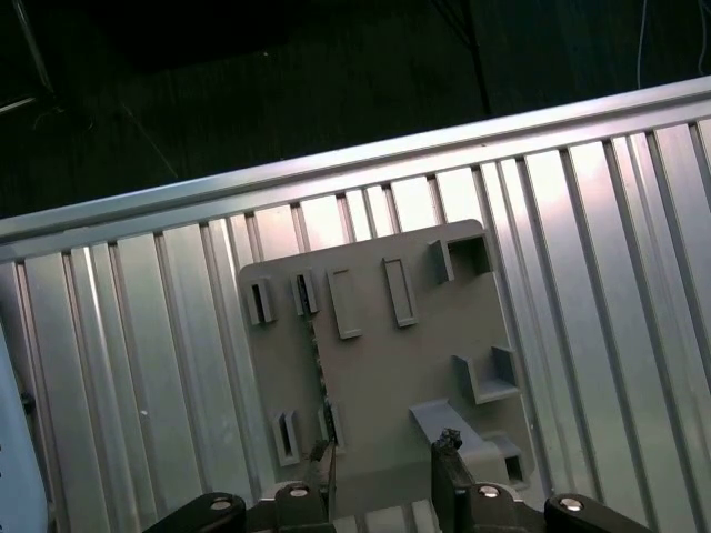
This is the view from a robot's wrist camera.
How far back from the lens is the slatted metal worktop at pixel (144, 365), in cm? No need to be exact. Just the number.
36

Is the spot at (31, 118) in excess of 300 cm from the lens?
No.

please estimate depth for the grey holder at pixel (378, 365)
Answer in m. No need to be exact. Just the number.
0.36

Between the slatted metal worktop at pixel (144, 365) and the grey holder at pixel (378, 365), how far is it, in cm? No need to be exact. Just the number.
19

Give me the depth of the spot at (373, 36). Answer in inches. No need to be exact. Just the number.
48

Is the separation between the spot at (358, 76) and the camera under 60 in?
Yes.

